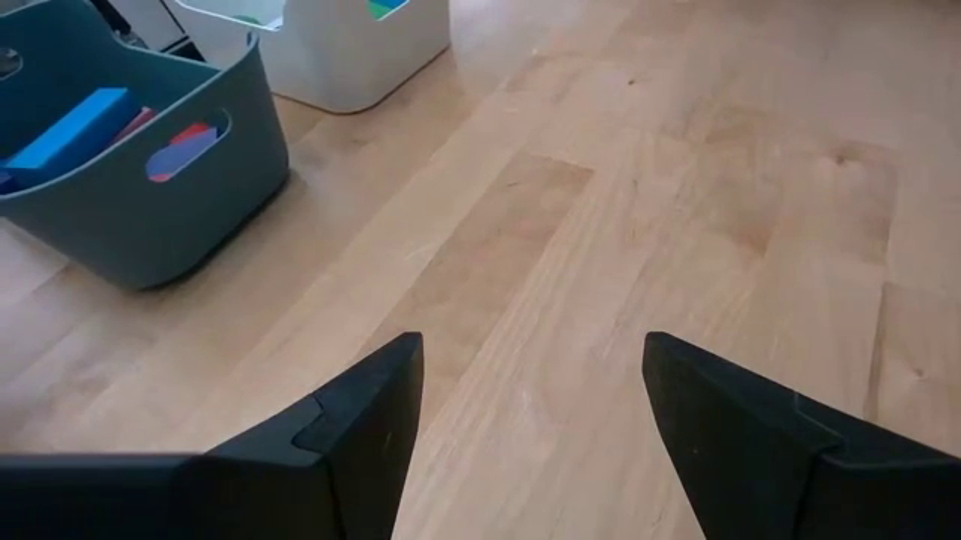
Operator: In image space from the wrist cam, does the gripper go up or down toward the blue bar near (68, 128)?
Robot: up
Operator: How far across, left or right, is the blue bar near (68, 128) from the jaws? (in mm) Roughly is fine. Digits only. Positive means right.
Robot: -244
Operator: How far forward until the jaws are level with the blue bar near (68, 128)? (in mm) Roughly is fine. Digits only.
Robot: 184
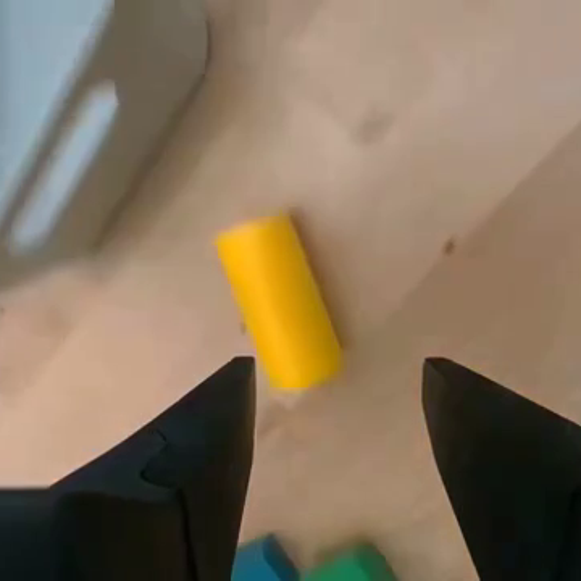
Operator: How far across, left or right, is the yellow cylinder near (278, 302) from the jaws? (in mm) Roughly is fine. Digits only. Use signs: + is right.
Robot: -13
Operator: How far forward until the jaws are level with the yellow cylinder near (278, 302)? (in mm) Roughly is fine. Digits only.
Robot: 71
